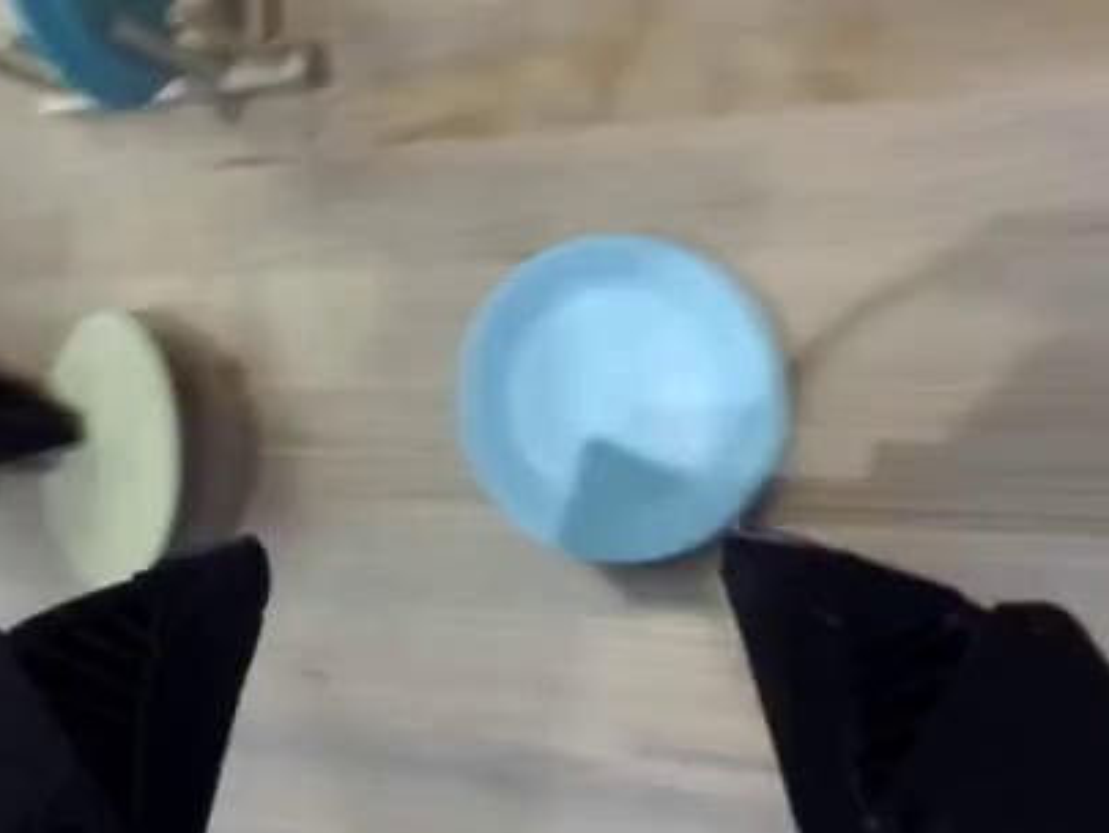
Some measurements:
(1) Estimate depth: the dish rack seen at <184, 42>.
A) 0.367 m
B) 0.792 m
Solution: A)
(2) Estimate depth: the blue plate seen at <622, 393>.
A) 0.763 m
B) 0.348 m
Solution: B)
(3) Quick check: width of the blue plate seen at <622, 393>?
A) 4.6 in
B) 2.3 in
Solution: A)
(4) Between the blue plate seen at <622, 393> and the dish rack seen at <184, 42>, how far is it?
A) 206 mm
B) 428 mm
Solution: A)
